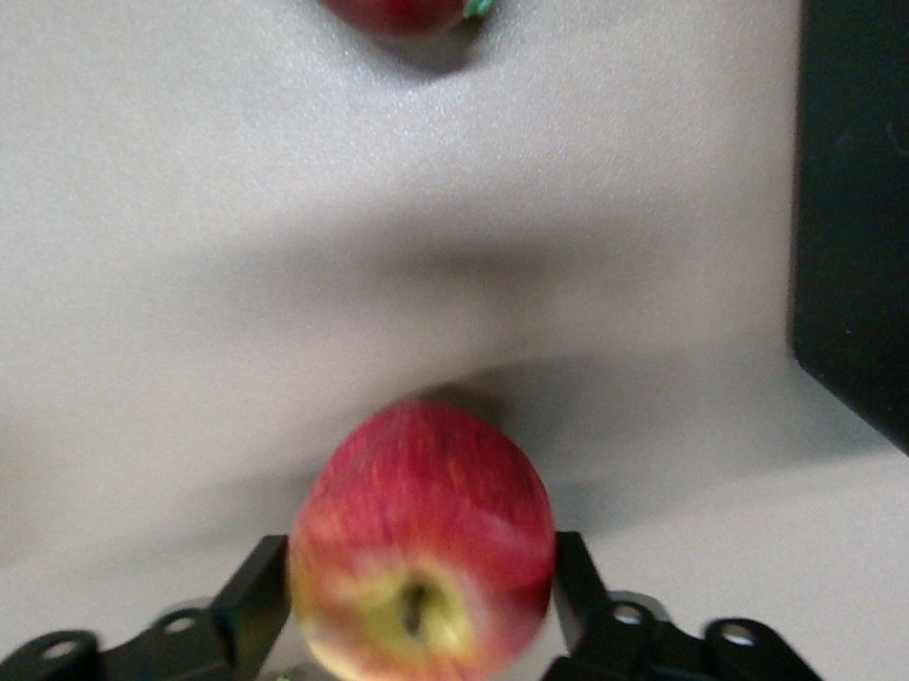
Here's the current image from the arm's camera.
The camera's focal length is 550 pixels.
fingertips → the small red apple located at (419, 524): 4.4 cm.
